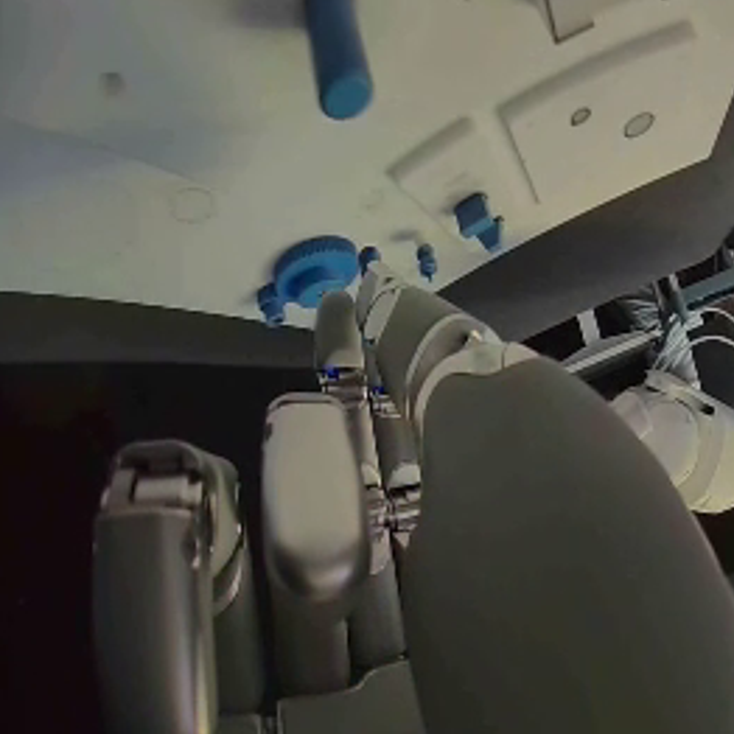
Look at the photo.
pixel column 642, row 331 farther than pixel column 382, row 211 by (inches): 40.0
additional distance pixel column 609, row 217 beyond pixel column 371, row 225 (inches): 2.3
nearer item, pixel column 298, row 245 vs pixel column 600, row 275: pixel column 298, row 245
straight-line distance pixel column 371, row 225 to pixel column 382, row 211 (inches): 0.5
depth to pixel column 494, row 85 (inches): 6.4
